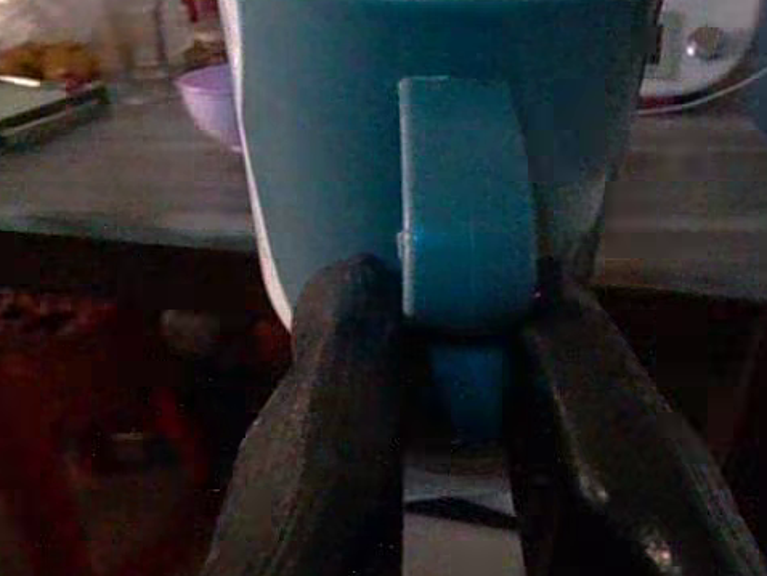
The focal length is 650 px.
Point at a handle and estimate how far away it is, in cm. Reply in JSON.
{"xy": [467, 202], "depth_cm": 7.2}
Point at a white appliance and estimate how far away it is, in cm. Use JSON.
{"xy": [713, 8], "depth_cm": 65.3}
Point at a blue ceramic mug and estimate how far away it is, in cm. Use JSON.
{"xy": [440, 66], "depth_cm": 8.2}
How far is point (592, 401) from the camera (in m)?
0.063
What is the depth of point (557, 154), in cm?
9.3
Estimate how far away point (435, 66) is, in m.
0.082
